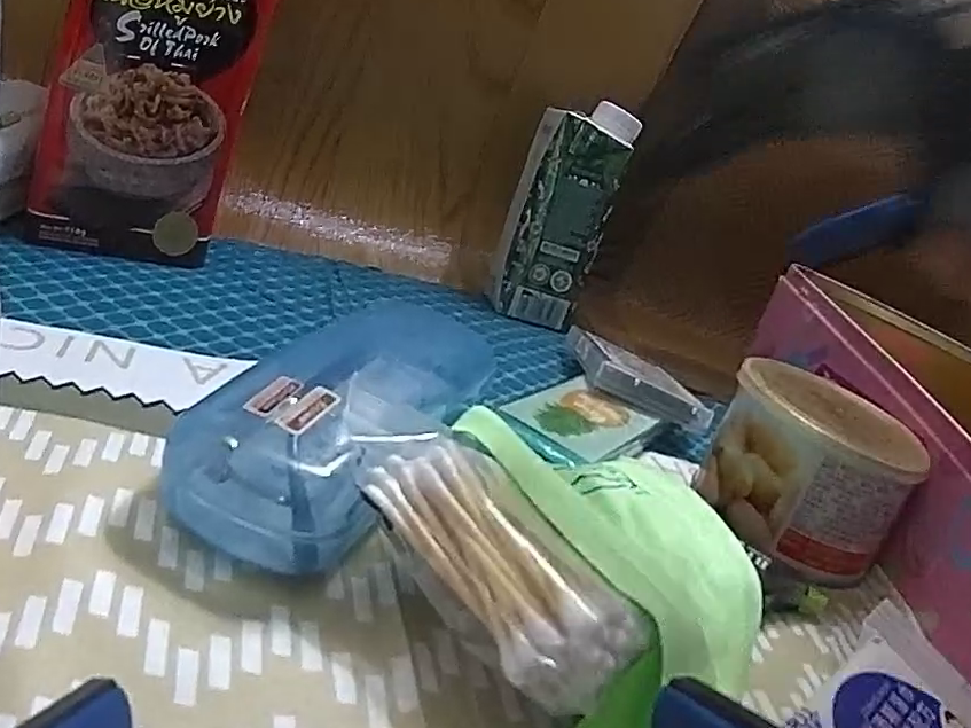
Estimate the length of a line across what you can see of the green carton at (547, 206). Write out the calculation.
True span ≈ 5.2 cm
Endpoints: (512, 194), (603, 226)
Apparent span = √((603 − 512)² + (226 − 194)²) = 96 px
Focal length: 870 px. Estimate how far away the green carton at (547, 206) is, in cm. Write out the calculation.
Depth = focal length × true span / apparent span = 870 × 5.2 / 96 = 47.1 cm
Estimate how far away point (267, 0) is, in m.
0.31
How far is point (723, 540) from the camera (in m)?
0.25
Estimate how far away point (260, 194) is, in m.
0.46
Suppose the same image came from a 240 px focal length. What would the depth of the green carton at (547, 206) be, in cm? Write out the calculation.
Depth = focal length × true span / apparent span = 240 × 5.2 / 96 = 13.0 cm
